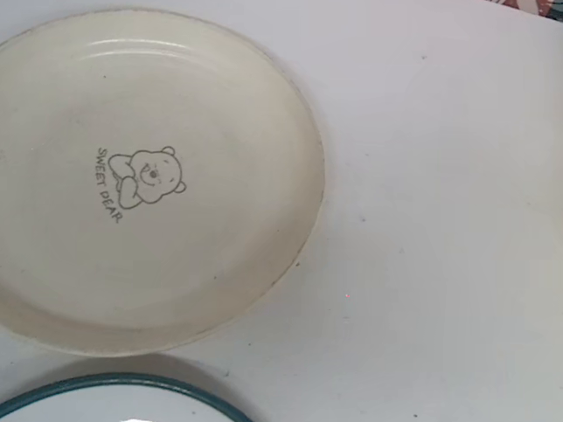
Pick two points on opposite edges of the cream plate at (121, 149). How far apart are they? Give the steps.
Physical size ≈ 18.9 cm
Opposite edges: (41, 25), (196, 336)
Apparent size = √((196 − 41)² + (336 − 25)²) = 347 px
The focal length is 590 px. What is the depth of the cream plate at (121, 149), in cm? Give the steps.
Depth = focal length × physical size ÷ apparent size = 590 × 18.9 ÷ 347 = 32.1 cm
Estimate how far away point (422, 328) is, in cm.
31.9
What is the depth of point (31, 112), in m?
0.334
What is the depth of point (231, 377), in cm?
28.4
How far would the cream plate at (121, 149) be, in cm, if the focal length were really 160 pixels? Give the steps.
Depth = focal length × physical size ÷ apparent size = 160 × 18.9 ÷ 347 = 8.7 cm
